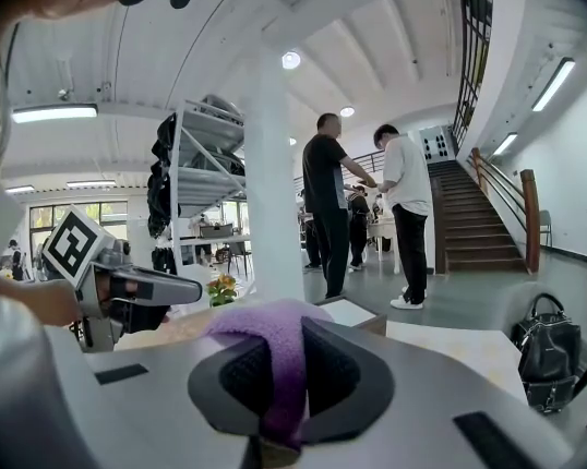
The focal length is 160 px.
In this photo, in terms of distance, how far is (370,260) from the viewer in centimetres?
313.3

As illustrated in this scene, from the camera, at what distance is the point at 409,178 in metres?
1.059

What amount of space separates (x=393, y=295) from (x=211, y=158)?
6.407 ft

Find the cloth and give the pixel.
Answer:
[272, 337]

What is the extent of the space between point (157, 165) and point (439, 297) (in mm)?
2893

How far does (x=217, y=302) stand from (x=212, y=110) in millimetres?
1209

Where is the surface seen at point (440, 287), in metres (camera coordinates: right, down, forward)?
(1.577, 0.564, 1.378)

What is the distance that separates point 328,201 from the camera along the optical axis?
1303mm

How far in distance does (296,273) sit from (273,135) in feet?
2.968

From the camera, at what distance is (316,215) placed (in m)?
1.466

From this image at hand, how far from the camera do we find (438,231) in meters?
1.760

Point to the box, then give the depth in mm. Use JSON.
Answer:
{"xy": [352, 312], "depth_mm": 279}

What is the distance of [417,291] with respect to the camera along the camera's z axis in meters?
1.101

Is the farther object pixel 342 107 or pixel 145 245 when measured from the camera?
pixel 342 107

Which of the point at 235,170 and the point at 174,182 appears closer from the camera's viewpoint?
the point at 174,182

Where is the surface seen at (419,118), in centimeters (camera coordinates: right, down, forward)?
(438.6, -411.3, 424.8)

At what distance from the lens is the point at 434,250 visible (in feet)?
5.914

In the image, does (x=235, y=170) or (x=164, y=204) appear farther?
(x=235, y=170)

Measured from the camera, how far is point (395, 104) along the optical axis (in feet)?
14.571
